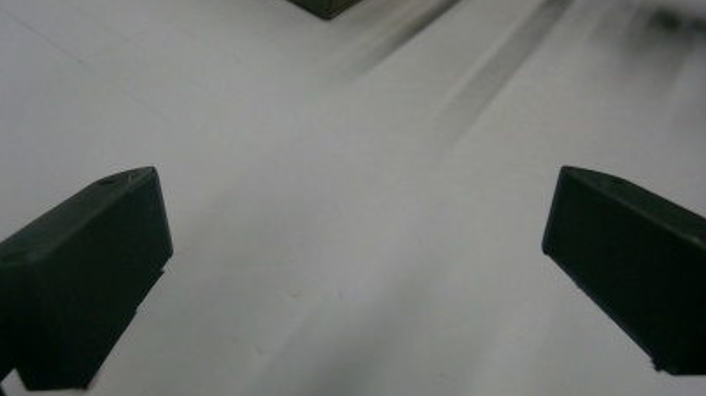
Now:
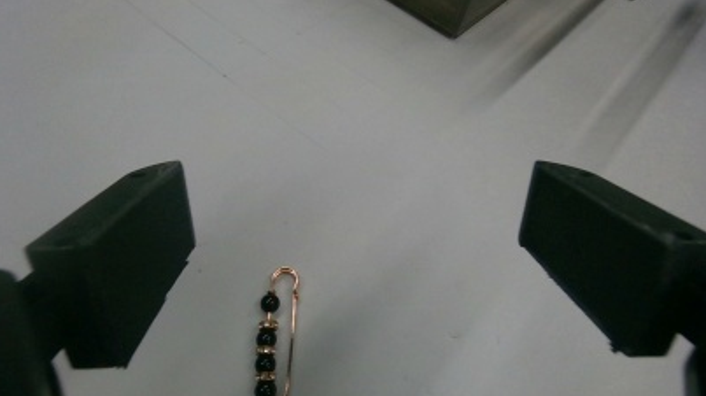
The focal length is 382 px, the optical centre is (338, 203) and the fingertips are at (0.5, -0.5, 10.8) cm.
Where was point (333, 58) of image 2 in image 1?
[201, 42]
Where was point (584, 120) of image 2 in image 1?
[451, 88]
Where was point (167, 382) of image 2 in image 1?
out of view
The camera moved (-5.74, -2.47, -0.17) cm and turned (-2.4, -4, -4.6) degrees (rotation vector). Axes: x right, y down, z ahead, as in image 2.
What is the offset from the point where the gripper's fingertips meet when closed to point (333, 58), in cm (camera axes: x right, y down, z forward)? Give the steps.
Same point in image 1: (201, 42)
Lens distortion: small
Corrected for the turn = (201, 42) rotated by (2.4, 4, 4.6) degrees = (242, 17)
Parallax in x = 242 - 333 = -91 px
Pixels from centre = 242 - 338 = -96 px
Depth = (focal length * move right - pixels from centre * move ahead) / parallax = (382 * (-5.74) - (-96) * (-0.17)) / (-91) = (-2192.68 - 16.32) / (-91) = -2209 / (-91) = 24.3 cm
Right of the camera = (x - centre x) * depth / focal length = (333 - 338) * 24.3 / 382 = -0.3 cm
Down from the camera = (y - centre y) * depth / focal length = (58 - 203) * 24.3 / 382 = -9.2 cm
From the fingertips = (right, down, depth) - fingertips = (-0.3, -9.2, 24.3) - (0.5, -0.5, 10.8) = (-0.8, -8.7, 13.5) cm
Is that point where the fingertips would close? no
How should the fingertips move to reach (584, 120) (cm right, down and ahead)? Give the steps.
Same point in image 1: (451, 88)
Lens distortion: small
Corrected for the turn = (451, 88) rotated by (2.4, 4, 4.6) degrees = (492, 78)
Parallax in x = 492 - 584 = -92 px
Pixels from centre = 492 - 338 = 154 px
Depth = (focal length * move right - pixels from centre * move ahead) / parallax = (382 * (-5.74) - 154 * (-0.17)) / (-92) = (-2192.68 - (-26.18)) / (-92) = -2166.5 / (-92) = 23.5 cm
Right of the camera ~ 15.3 cm
Down from the camera ~ -5.2 cm
From the fingertips = (right, down, depth) - fingertips = (15.3, -5.2, 23.5) - (0.5, -0.5, 10.8) = (14.8, -4.7, 12.7) cm
Is that point where the fingertips would close? no
